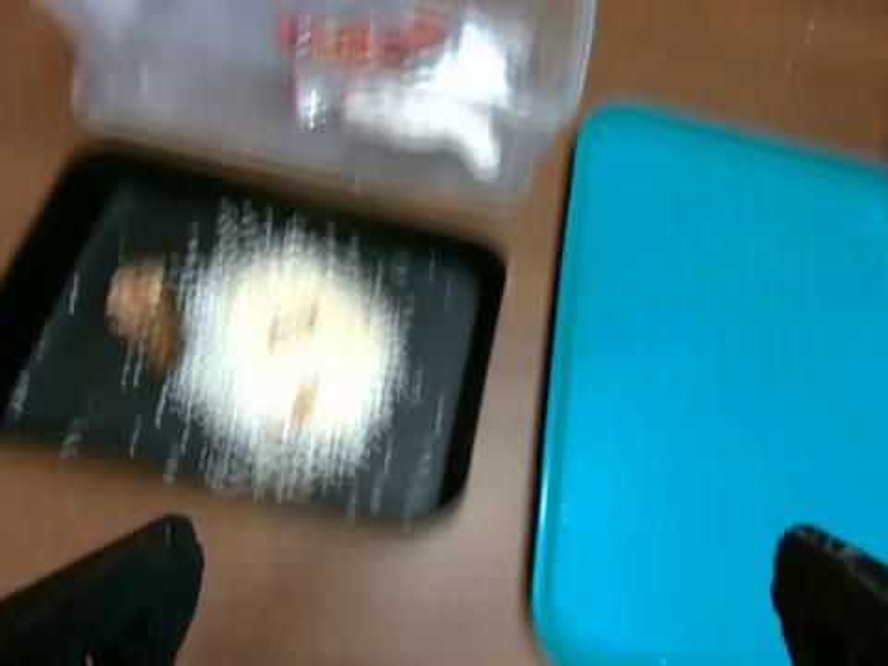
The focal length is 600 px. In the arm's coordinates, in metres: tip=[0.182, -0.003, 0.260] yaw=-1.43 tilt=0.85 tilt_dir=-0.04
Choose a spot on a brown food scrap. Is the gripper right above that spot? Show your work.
Brown food scrap: pixel (141, 302)
Spot straight below the gripper: (391, 565)
Error right in the picture ~ -0.157 m
Error up in the picture ~ 0.141 m
Picture right, in the arm's axes = (cos(yaw), sin(yaw)) = (cos(-1.43), sin(-1.43)) = (0.140, -0.990)
Picture up, in the arm's axes = (-sin(yaw), cos(yaw)) = (0.990, 0.140)
Move = error right * picture right + error up * picture up = -0.157 * (0.140, -0.990) + 0.141 * (0.990, 0.140) = (0.118, 0.175) m
Target = tip + move = (0.182, -0.003) + (0.118, 0.175) = (0.300, 0.172) m
Length of the move = sqrt(0.118**2 + 0.175**2) = 0.211 m
Lined up (within 0.02 m)? 0.211 >= 0.02, so no
